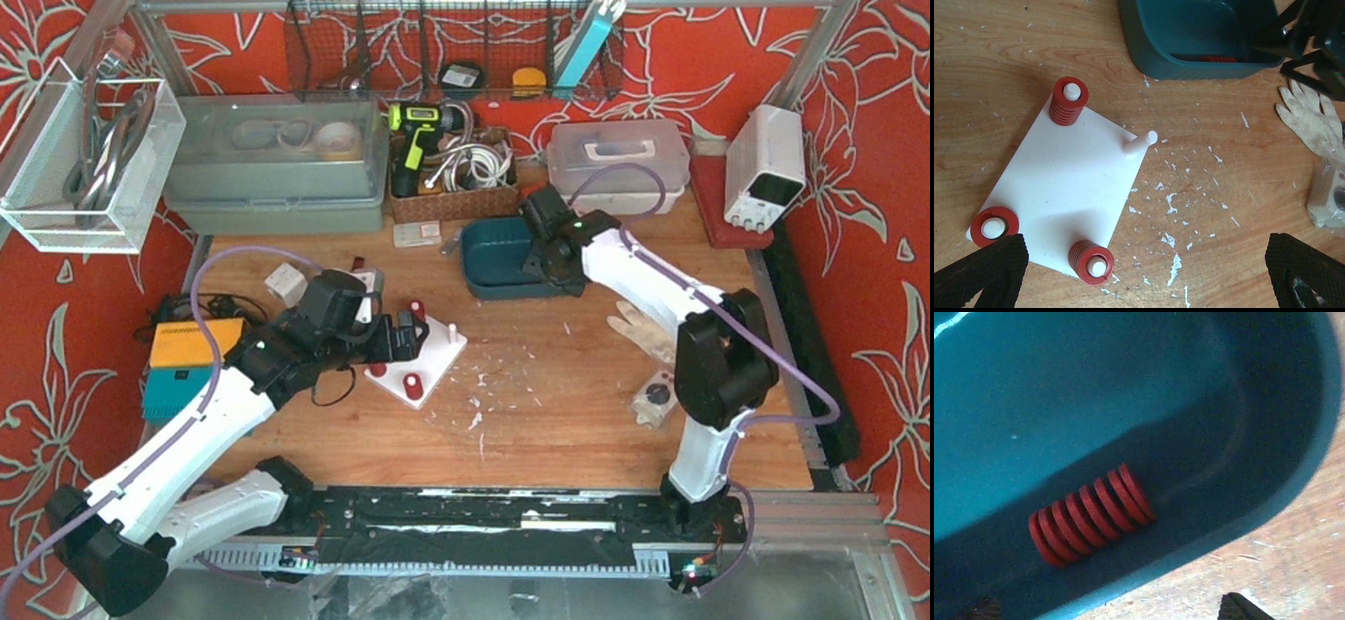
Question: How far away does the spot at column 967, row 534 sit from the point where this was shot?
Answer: About 0.182 m

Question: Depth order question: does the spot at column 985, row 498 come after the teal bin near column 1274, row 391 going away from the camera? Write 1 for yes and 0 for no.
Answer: 1

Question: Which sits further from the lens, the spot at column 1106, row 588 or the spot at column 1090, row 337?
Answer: The spot at column 1090, row 337

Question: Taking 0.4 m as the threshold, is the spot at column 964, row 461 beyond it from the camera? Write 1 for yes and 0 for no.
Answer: 0

